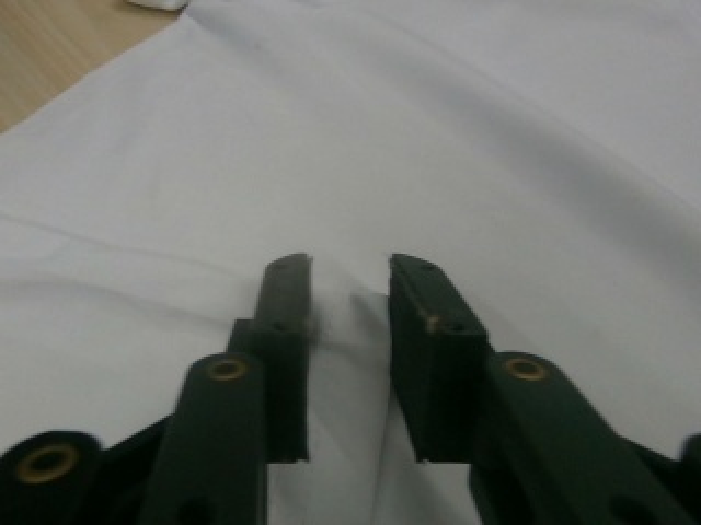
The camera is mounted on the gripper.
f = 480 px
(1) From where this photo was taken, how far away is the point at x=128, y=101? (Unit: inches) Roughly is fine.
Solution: 6 inches.
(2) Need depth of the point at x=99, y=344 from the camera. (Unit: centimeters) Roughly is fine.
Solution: 12 centimeters.
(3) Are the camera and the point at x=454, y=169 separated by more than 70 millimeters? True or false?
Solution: True.
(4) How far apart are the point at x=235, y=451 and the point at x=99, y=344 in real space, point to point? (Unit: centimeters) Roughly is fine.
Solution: 8 centimeters.
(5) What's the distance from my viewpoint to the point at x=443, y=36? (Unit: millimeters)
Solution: 164 millimeters.
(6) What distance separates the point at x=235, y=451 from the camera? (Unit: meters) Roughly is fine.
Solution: 0.05 meters.
